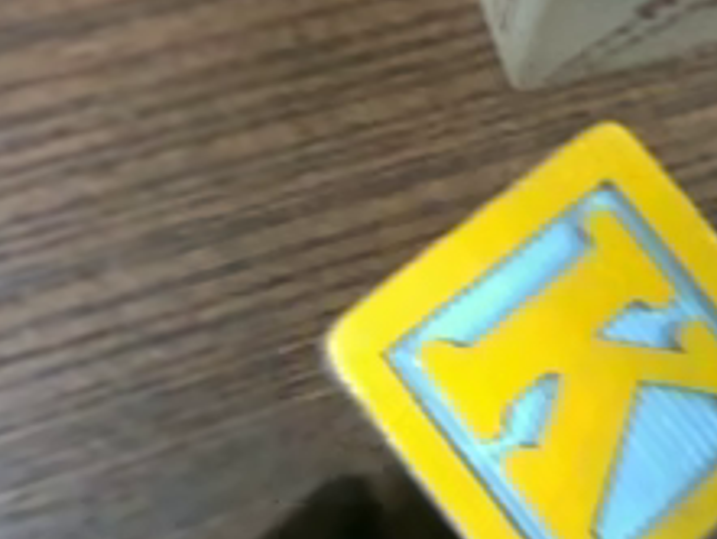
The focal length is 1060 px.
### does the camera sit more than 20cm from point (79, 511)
No

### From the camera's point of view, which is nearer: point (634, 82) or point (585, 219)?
Point (585, 219)

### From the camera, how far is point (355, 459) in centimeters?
About 11.2cm

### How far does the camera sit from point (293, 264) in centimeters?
About 11.6cm

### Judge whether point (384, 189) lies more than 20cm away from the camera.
No

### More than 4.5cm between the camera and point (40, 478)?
Yes

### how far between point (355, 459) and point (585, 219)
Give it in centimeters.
About 4.0cm

